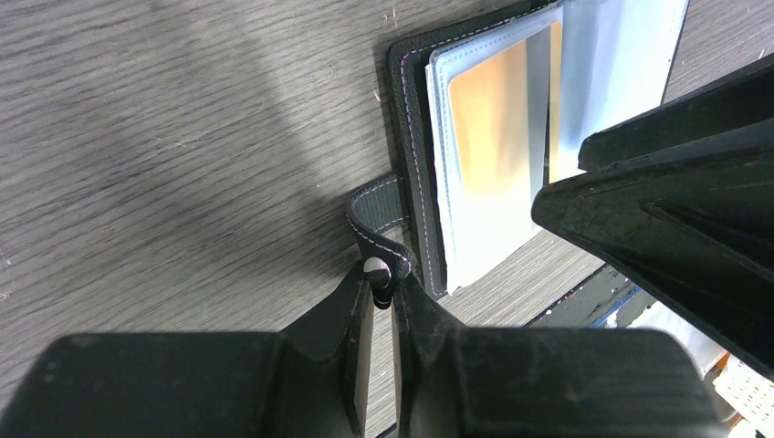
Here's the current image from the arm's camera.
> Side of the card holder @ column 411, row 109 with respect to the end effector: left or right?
Right.
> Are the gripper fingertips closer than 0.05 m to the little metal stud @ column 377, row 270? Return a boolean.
True
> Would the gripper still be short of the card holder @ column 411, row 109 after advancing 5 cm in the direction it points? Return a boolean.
False
